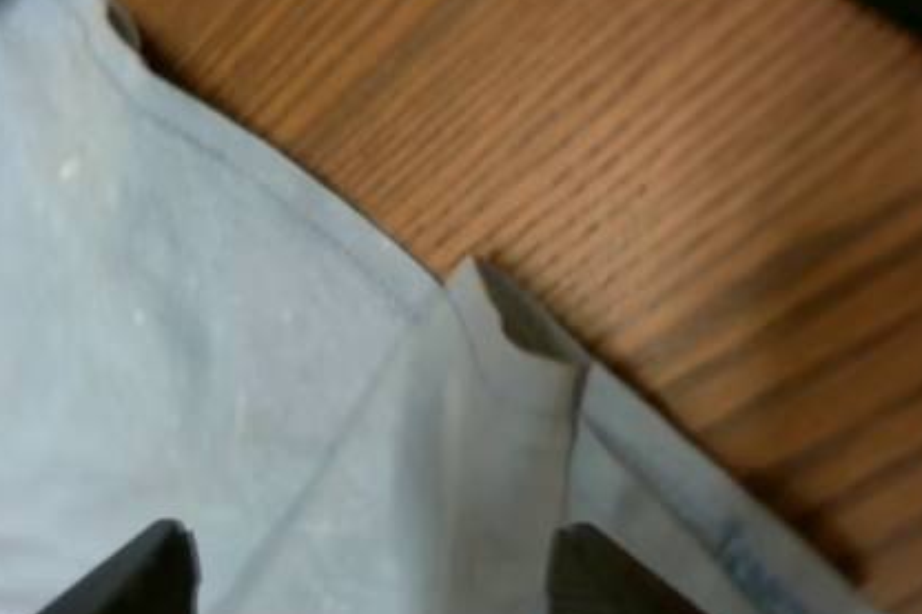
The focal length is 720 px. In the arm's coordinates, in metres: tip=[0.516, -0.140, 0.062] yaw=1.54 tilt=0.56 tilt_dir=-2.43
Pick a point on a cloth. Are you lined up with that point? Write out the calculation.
Cloth: at (63, 331)
Where the gripper would land: (468, 471)
Error right in the image ≈ -0.125 m
Error up in the image ≈ 0.021 m
Image right, in the arm's axes = (cos(yaw), sin(yaw)) = (cos(1.54), sin(1.54)) = (0.031, 1.000)
Image up, in the arm's axes = (-sin(yaw), cos(yaw)) = (-1.000, 0.031)
Move = error right × image right + error up × image up = -0.125 × (0.031, 1.000) + 0.021 × (-1.000, 0.031) = (-0.025, -0.124) m
Goal = tip + move = (0.516, -0.140) + (-0.025, -0.124) = (0.491, -0.264) m
Length of the move = √((-0.025)² + (-0.124)²) = 0.126 m
Lined up (within 0.02 m)? 0.126 ≥ 0.02, so no
